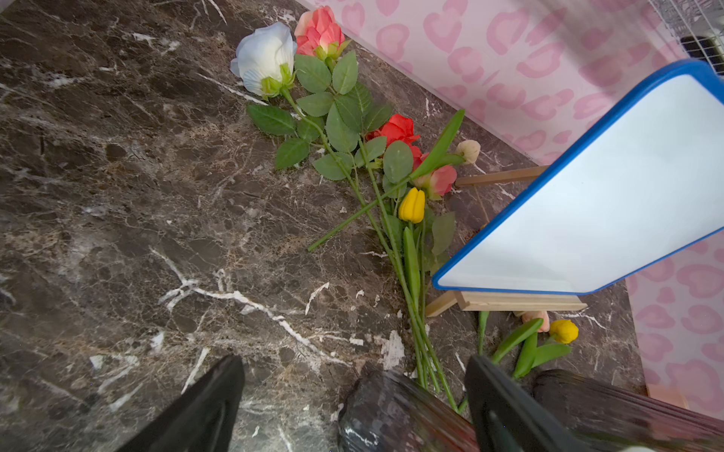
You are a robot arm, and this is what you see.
If this photo were mirrored left to right, would the part of the blue-framed whiteboard located at (627, 198) end up on the right half?
Answer: no
Sliding a ruler held flat across the picture from its bottom edge upward, which of the yellow tulip located at (411, 212) or the pink bloom located at (318, 30) does the ruler reach first?
Answer: the yellow tulip
After flipping this image so left swaps with right, is the blue-framed whiteboard located at (627, 198) on the right or left?
Answer: left
